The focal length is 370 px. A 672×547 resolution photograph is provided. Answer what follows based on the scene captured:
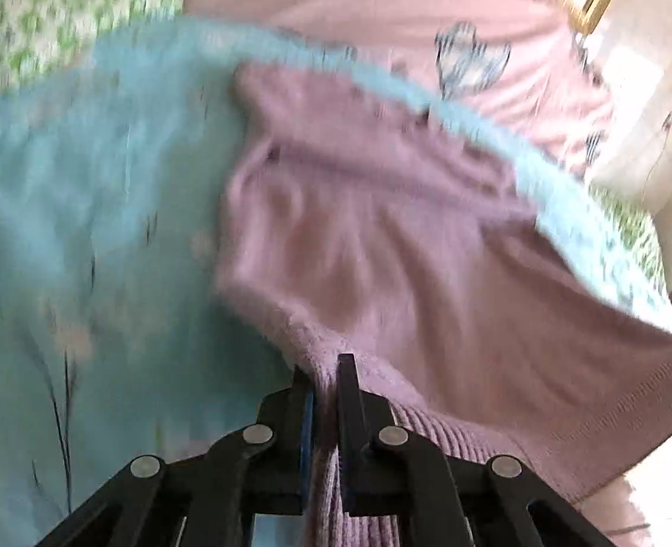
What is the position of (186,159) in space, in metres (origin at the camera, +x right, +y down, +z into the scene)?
(-0.139, -0.105, 0.309)

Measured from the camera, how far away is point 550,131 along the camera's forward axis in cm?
83.5

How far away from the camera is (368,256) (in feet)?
1.036

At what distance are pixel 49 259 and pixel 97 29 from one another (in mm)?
441

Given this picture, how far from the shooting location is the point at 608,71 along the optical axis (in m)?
0.880

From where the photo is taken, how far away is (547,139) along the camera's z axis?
84.4 centimetres

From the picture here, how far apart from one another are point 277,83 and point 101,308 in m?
0.372

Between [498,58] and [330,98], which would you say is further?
[498,58]

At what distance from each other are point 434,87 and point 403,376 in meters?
0.658

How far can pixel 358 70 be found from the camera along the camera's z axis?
617 mm

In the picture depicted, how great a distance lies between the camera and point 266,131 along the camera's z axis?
0.358 meters

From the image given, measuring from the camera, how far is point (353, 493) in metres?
0.068

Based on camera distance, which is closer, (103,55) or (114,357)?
(114,357)

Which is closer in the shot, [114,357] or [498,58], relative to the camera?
[114,357]

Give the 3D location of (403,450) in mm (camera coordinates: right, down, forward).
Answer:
(15, 40, 75)

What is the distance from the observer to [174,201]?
0.269 metres

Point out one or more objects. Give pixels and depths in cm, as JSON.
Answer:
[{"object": "mauve sweater", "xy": [392, 238], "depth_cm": 34.0}, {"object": "green checked pillow", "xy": [65, 12], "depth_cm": 30.6}, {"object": "turquoise floral sheet", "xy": [23, 226], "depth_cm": 18.4}]

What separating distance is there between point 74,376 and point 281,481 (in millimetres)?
151
